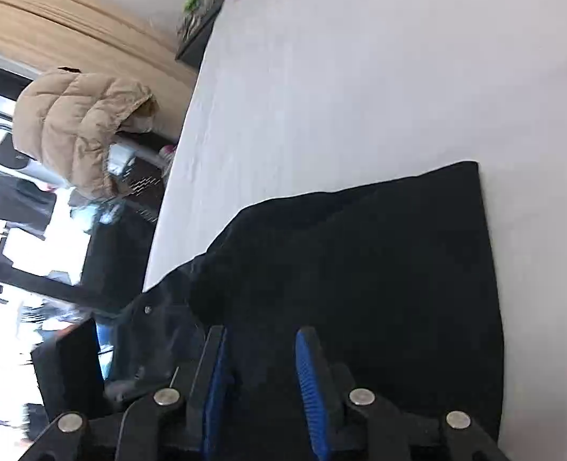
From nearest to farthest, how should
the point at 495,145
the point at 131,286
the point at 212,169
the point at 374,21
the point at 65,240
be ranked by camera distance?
the point at 495,145, the point at 374,21, the point at 212,169, the point at 131,286, the point at 65,240

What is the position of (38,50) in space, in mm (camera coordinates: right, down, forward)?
(-1179, -918, 1113)

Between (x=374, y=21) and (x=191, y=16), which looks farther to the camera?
(x=191, y=16)

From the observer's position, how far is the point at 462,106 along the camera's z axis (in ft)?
0.639

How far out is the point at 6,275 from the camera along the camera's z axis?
96.1 centimetres

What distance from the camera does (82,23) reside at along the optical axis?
133.1cm

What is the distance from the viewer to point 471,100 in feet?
0.620

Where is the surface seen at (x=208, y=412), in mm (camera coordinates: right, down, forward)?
(-19, 47, 75)

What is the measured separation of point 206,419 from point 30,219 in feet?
9.010

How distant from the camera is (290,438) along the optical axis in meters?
0.185

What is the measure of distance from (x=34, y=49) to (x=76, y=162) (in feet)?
2.387

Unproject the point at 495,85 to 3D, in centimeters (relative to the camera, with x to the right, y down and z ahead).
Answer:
(14.6, -10.0, 17.6)

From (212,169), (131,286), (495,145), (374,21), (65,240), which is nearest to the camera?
(495,145)

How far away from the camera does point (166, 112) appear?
1.532m

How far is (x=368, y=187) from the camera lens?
0.218 m

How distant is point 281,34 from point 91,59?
4.608 ft

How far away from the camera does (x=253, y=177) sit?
14.66 inches

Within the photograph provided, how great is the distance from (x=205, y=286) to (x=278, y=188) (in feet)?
0.388

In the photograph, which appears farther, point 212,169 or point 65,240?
point 65,240

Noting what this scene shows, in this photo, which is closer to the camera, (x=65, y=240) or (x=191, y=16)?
(x=191, y=16)

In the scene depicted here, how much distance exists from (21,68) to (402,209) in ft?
5.968

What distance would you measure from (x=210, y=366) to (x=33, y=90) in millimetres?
1497

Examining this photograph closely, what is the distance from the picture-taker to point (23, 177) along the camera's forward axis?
6.376ft
